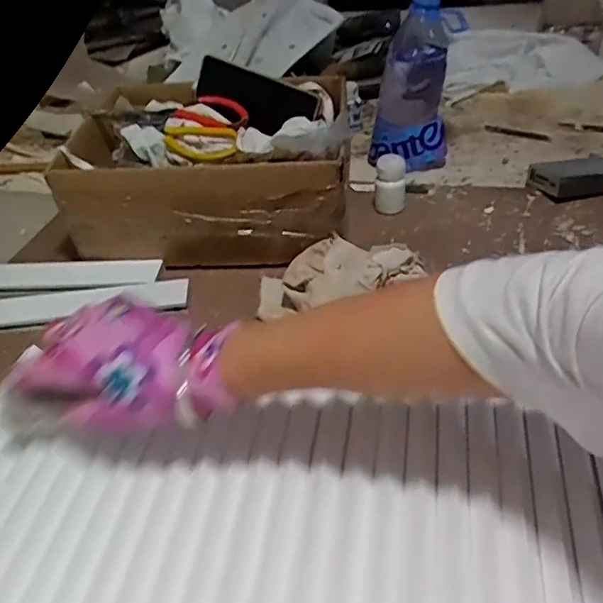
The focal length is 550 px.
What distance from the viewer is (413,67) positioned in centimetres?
72.4

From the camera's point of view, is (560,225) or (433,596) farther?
(560,225)

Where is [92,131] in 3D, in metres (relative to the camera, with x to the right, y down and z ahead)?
(-0.265, -0.215, 0.696)

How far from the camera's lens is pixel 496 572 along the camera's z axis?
1.091 ft

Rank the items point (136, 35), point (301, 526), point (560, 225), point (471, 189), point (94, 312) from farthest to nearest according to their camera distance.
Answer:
point (136, 35)
point (471, 189)
point (560, 225)
point (94, 312)
point (301, 526)

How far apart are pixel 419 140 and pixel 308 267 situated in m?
0.324

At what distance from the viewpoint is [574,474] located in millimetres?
366

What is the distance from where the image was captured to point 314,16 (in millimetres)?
1009

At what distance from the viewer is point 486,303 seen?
0.921 feet

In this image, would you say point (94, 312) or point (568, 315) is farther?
point (94, 312)

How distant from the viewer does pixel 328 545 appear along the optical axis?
350mm

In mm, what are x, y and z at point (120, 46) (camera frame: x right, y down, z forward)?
(-385, -544, 1171)

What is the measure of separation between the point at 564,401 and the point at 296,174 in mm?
358

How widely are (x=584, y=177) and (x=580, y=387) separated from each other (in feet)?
1.519

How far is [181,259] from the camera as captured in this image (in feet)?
2.089

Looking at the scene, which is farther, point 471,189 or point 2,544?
point 471,189

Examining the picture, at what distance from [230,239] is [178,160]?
13.6 centimetres

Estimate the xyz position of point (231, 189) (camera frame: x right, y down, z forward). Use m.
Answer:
(-0.072, -0.114, 0.562)

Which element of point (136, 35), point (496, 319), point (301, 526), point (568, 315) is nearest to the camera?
point (568, 315)

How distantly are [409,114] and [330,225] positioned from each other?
0.268 metres

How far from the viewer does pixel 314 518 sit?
36.5cm

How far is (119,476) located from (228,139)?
42.1 centimetres

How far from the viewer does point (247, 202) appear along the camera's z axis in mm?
576
